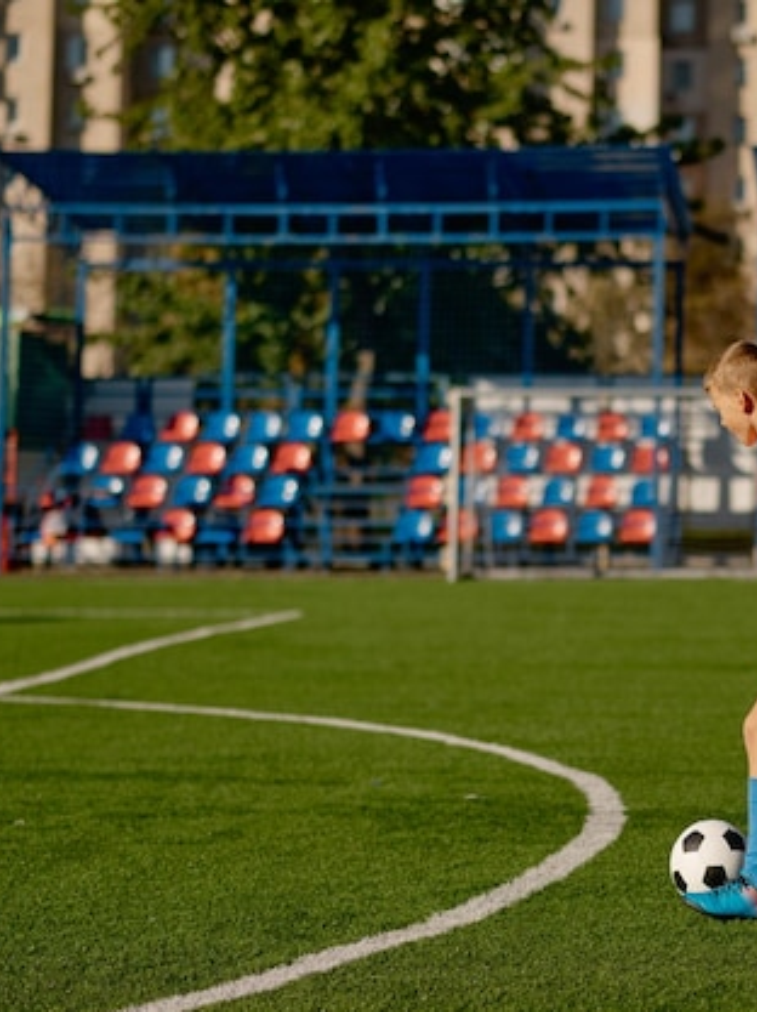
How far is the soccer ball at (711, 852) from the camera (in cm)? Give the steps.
Edge pixels: (705, 819), (705, 892)
Actual size ~ 20.1 cm
Apparent size = 892 - 819 = 73 px
Focal length ~ 1870 px
Distance = focal length * actual size / apparent size = 1870 * 20.1 / 73 = 514.9 cm
